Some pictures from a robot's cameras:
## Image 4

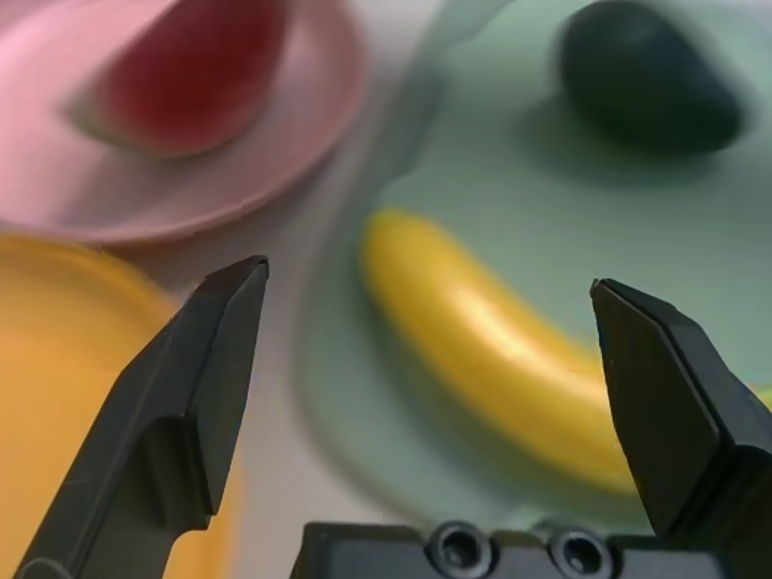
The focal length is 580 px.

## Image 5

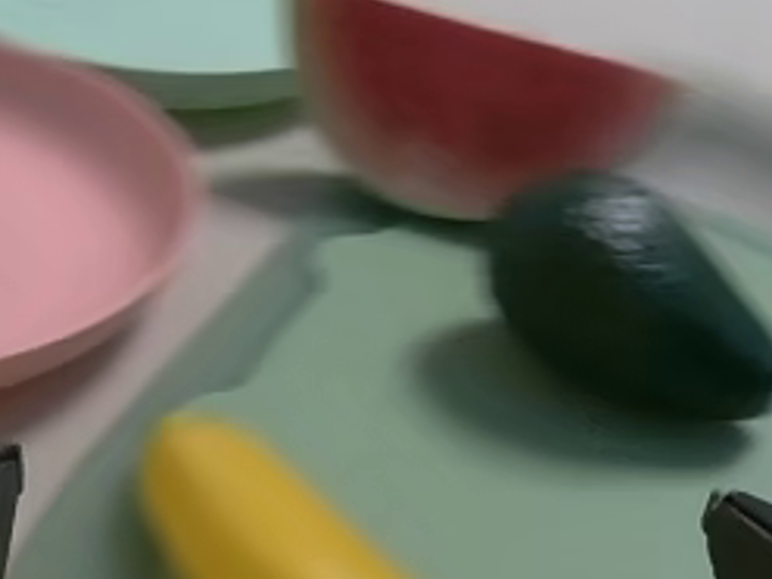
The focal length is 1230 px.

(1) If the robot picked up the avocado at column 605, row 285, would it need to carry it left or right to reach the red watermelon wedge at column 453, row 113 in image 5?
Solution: left
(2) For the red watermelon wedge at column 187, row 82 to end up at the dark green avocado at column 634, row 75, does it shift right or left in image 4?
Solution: right
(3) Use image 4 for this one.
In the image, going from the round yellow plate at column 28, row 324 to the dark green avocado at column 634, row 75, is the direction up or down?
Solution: up
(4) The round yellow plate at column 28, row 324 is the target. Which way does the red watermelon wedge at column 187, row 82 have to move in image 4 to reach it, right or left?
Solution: left
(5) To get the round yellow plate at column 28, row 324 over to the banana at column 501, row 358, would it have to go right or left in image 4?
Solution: right
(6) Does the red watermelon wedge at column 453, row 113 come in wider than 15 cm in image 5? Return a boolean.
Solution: false
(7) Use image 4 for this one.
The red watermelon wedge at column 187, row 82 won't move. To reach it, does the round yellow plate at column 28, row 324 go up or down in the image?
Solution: up
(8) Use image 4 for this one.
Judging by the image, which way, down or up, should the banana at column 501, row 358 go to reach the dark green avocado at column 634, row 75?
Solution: up
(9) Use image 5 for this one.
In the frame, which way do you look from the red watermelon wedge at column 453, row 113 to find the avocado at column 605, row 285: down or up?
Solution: down
